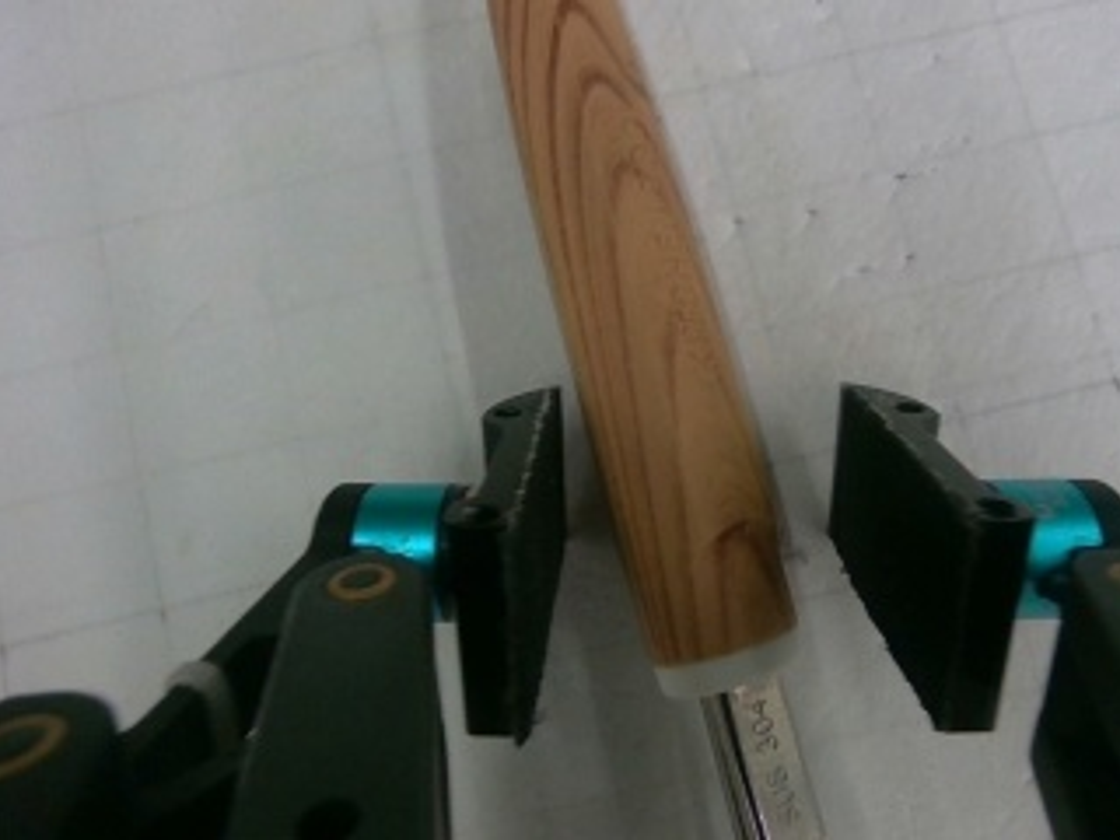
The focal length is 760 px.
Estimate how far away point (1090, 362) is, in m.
0.111
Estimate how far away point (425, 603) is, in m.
0.062
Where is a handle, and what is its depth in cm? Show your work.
Position in the image: (677, 446)
Opposite edges: (572, 355), (717, 315)
Apparent size = √((717 − 572)² + (355 − 315)²) = 150 px
Actual size ≈ 1.9 cm
Distance = focal length × actual size / apparent size = 760 × 1.9 / 150 = 9.6 cm
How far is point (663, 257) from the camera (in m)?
0.094
